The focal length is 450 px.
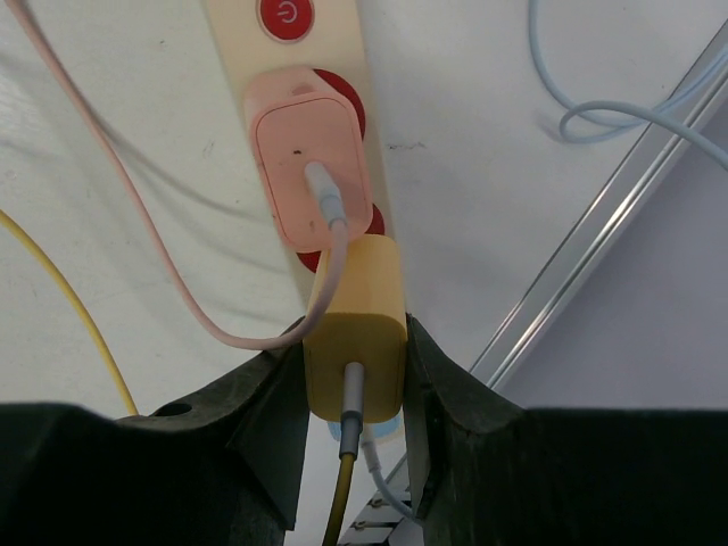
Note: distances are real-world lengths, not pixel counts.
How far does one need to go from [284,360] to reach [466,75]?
151mm

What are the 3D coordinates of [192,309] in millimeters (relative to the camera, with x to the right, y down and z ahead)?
(-83, 18, 206)

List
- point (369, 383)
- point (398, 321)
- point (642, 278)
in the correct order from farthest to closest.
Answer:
point (642, 278)
point (398, 321)
point (369, 383)

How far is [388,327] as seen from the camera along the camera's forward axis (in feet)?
0.387

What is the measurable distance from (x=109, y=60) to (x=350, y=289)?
115 mm

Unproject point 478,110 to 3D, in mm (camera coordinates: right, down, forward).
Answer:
(48, -73, 203)

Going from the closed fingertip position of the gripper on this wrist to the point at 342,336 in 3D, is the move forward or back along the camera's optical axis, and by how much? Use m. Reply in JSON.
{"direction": "back", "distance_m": 0.034}

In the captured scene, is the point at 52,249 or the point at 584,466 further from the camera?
the point at 52,249

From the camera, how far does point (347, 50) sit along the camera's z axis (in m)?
0.143

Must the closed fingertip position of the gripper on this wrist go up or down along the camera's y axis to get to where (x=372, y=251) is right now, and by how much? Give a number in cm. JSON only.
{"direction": "up", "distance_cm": 2.5}

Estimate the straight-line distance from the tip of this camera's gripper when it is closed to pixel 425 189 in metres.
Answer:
0.093

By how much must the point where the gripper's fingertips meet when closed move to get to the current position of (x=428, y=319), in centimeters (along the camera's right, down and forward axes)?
(3.7, 1.0, 11.1)

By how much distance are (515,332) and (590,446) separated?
28.9cm

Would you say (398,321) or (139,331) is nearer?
(398,321)

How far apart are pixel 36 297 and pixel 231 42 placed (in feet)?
0.436

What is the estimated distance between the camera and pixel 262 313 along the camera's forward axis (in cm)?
22.0

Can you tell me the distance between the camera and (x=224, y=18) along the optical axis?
0.130 metres

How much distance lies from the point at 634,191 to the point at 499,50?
143 millimetres

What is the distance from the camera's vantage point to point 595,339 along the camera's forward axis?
316 mm

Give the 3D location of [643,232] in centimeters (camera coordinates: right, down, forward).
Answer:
(18.5, -2.6, 30.4)

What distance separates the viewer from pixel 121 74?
0.152 m

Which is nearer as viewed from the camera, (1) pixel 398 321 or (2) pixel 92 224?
(1) pixel 398 321

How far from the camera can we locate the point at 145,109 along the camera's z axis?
160mm

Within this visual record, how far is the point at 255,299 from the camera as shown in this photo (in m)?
0.215

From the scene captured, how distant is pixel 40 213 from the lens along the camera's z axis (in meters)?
0.166

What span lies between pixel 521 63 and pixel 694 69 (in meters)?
0.108

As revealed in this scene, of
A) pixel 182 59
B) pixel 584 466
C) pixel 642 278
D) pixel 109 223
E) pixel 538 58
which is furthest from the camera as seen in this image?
pixel 642 278
